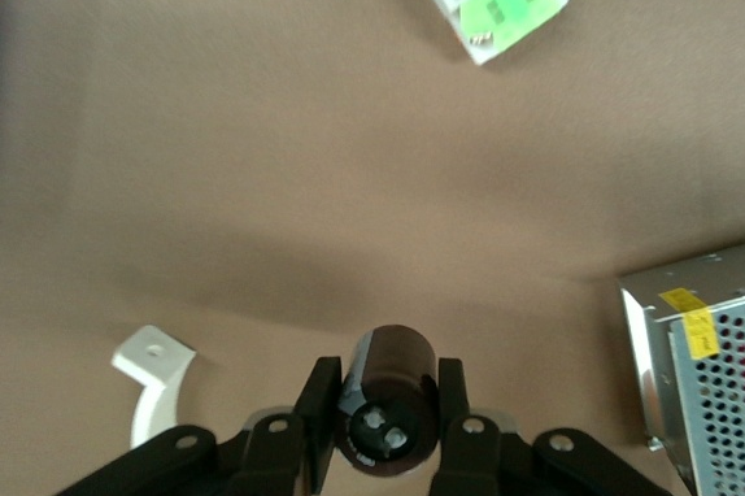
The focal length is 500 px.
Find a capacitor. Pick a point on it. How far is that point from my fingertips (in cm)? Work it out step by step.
Where the fingertips would meet: pixel (387, 406), depth ≈ 16.4 cm
Capacitor: pixel (387, 408), depth ≈ 13.4 cm
Forward = object depth - fingertip depth = 13.4 - 16.4 = -3.0 cm
Right of the fingertips ≈ 0.2 cm
Down from the fingertips ≈ -1.1 cm
Straight-line distance = sqrt(forward^2 + right^2 + down^2) = sqrt((-3.0)^2 + 0.2^2 + (-1.1)^2) = 3.2 cm
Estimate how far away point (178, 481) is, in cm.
10.1
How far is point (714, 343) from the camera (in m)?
0.192
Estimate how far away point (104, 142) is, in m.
0.204
